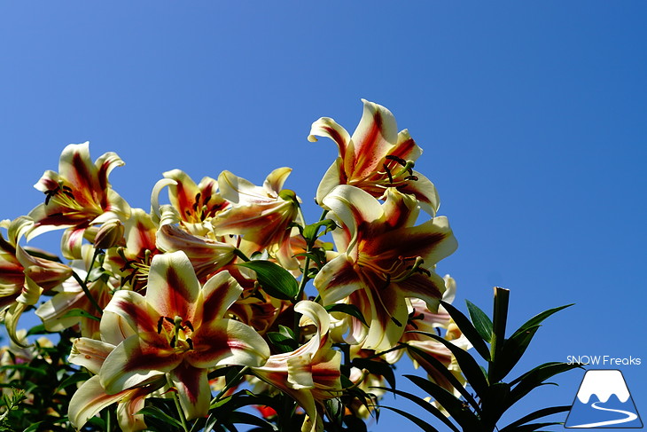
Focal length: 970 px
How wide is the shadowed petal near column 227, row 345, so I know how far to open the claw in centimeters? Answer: 4.7 cm.
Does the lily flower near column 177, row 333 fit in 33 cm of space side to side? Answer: Yes.
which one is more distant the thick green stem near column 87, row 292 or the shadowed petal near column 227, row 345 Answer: The thick green stem.
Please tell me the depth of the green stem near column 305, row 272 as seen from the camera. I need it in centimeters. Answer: 114.2 cm.
